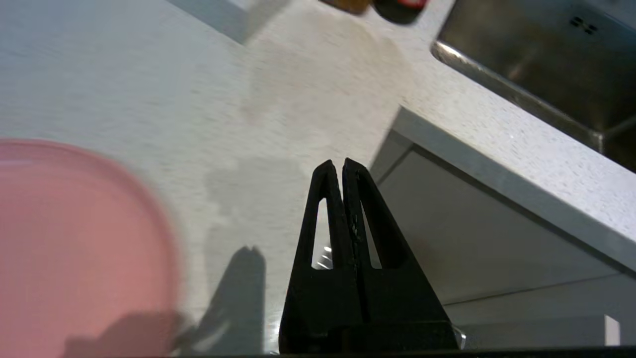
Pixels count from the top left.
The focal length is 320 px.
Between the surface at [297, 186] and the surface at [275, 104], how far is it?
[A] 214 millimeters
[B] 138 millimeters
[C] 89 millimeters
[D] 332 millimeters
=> C
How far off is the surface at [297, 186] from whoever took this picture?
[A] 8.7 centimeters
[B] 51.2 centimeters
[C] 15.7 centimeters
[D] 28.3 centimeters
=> D
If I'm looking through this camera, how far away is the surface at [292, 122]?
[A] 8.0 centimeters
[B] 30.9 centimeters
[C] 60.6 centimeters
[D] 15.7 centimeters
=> B
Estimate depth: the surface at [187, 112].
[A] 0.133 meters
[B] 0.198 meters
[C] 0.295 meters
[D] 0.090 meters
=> C
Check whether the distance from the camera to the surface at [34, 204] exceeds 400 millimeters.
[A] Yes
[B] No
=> B
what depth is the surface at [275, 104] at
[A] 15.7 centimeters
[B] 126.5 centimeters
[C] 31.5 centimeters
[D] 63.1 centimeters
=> C
